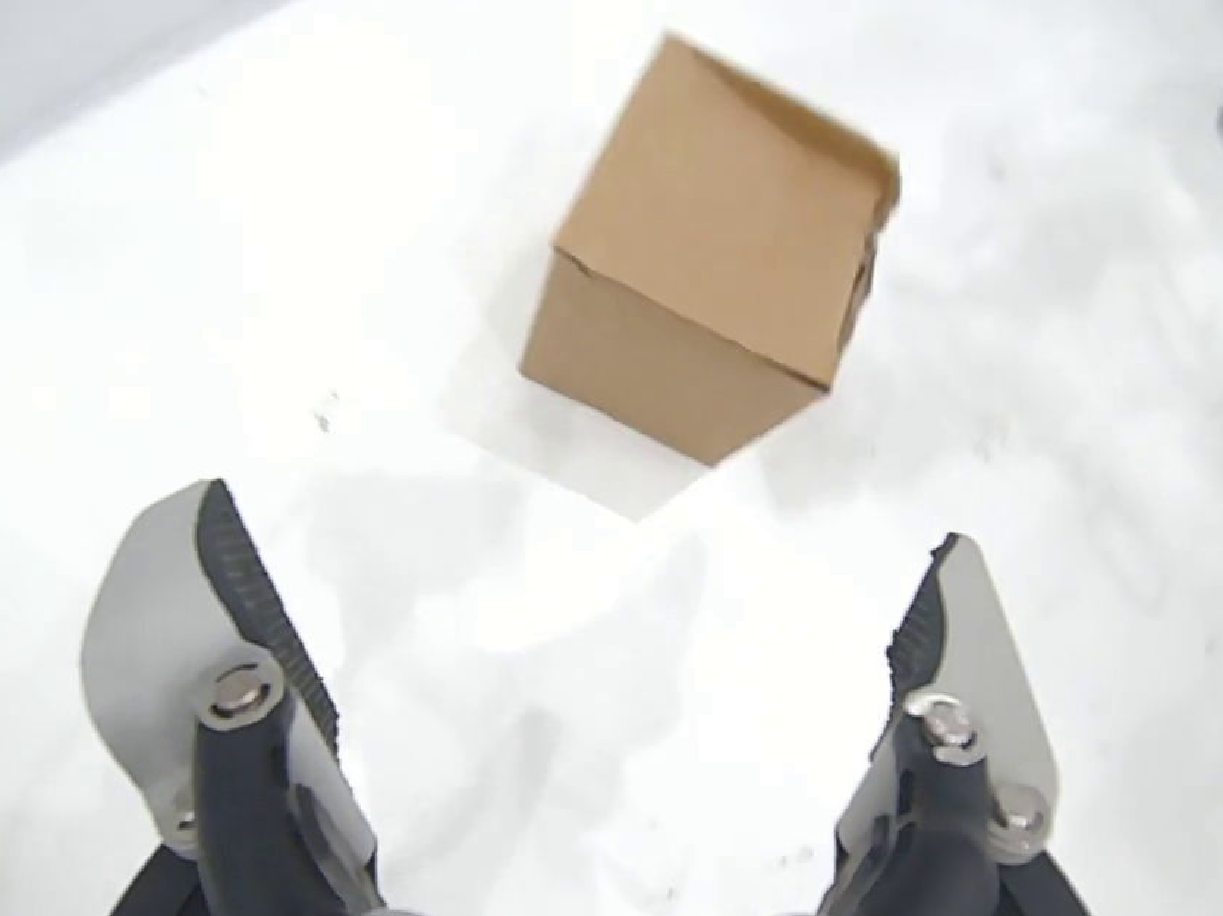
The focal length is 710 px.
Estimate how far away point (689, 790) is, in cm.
23.6
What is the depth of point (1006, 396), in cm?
30.1
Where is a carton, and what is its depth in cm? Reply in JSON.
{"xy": [714, 251], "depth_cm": 18.7}
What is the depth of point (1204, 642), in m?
0.301
